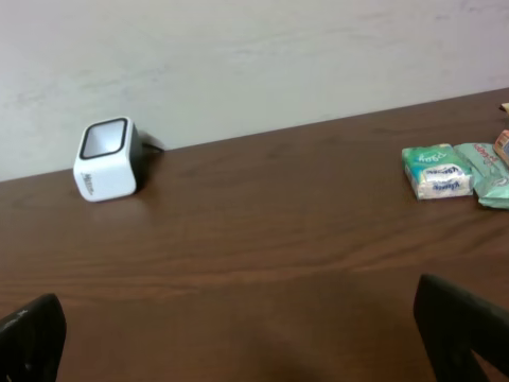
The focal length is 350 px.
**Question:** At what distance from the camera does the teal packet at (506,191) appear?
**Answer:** About 0.321 m

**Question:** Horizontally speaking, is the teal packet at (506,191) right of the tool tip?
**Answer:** Yes

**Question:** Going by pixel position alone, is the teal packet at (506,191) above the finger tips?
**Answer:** Yes

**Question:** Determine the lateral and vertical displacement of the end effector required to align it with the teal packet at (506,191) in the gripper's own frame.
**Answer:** 0.260 m to the right / 0.064 m down

